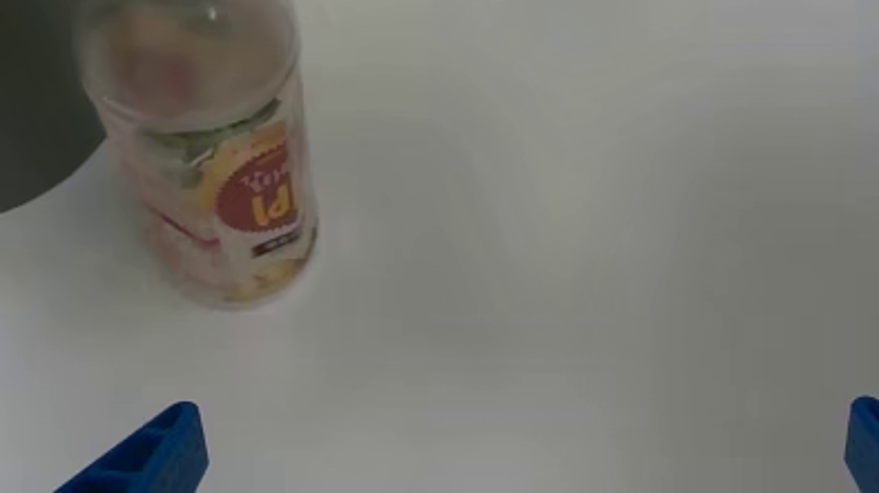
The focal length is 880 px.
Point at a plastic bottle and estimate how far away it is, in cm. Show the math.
Pixel: (195, 94)
Endpoints: (86, 80), (296, 58)
Apparent size = √((296 − 86)² + (80 − 58)²) = 211 px
True size ≈ 6.1 cm
Depth = focal length × true size ÷ apparent size = 880 × 6.1 ÷ 211 = 25.4 cm
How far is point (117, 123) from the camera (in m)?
0.27
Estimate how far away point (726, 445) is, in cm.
37.9
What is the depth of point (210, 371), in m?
0.36
